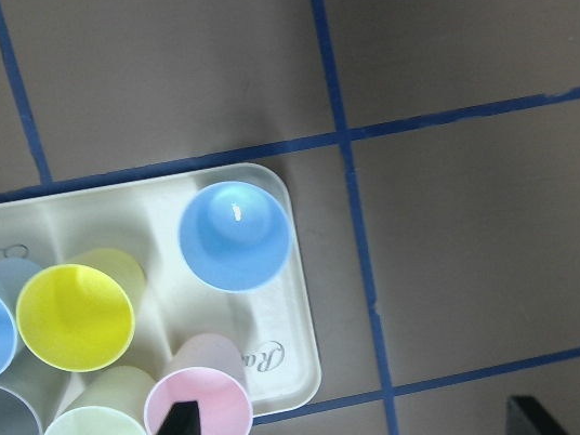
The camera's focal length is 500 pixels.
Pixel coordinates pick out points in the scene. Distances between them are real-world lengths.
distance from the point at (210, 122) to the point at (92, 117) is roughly 9 cm
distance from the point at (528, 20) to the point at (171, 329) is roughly 40 cm
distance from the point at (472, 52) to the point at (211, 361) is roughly 32 cm
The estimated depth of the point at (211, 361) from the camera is 37 cm.
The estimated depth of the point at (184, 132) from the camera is 41 cm.
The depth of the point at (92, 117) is 41 cm.
